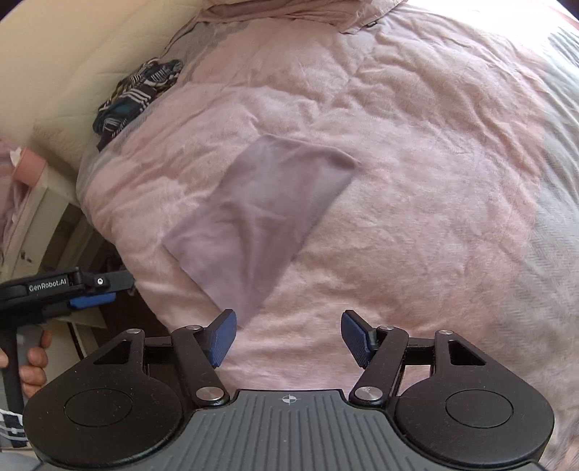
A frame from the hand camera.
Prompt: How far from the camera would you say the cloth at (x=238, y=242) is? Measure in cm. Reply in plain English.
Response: The depth of the cloth at (x=238, y=242) is 34.8 centimeters.

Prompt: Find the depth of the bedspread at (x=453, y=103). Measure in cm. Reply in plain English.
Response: The depth of the bedspread at (x=453, y=103) is 32.6 centimeters.

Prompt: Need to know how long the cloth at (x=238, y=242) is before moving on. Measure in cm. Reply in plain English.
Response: From one end to the other, the cloth at (x=238, y=242) is roughly 25.5 centimeters.

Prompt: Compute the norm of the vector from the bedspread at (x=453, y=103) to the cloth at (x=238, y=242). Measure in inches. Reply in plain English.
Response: Straight-line distance, the bedspread at (x=453, y=103) to the cloth at (x=238, y=242): 15.7 inches.

